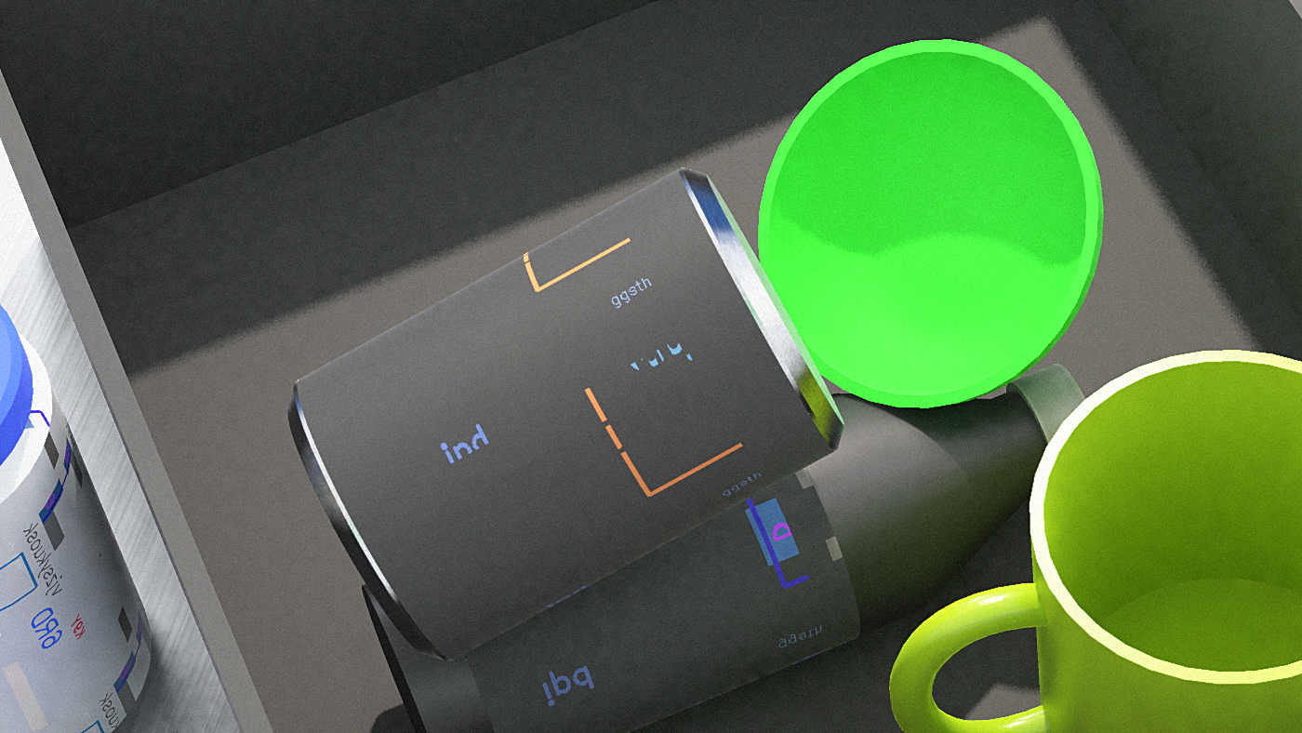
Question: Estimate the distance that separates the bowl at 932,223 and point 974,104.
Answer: around 3.2 cm

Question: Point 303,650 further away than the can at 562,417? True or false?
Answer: true

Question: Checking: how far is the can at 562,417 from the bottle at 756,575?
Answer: around 9.2 cm

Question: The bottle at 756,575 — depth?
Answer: around 94.2 cm

